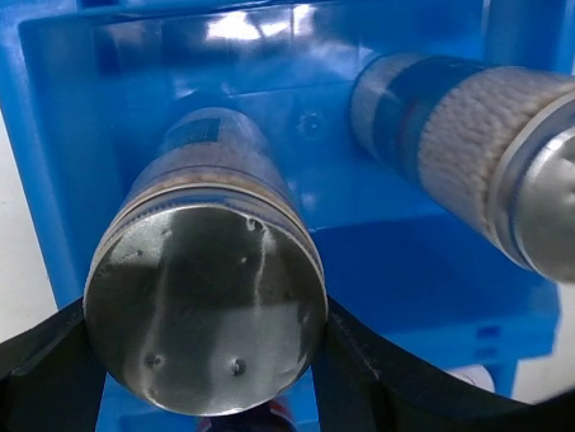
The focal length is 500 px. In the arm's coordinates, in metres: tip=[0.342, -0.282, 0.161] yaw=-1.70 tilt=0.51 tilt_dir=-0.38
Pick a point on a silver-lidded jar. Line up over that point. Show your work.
Silver-lidded jar: pixel (532, 154)
Going straight down, the gripper lands at: (209, 303)
Error right in the image ≈ 0.088 m
Error up in the image ≈ 0.045 m
Image right, in the arm's axes = (cos(yaw), sin(yaw)) = (cos(-1.70), sin(-1.70)) = (-0.129, -0.992)
Image up, in the arm's axes = (-sin(yaw), cos(yaw)) = (0.992, -0.129)
Move = error right × image right + error up × image up = 0.088 × (-0.129, -0.992) + 0.045 × (0.992, -0.129) = (0.033, -0.093) m
Target = tip + move = (0.342, -0.282) + (0.033, -0.093) = (0.375, -0.375) m
Length of the move = √(0.033² + (-0.093)²) = 0.099 m
Already lined up (within 0.02 m)? 0.099 ≥ 0.02, so no
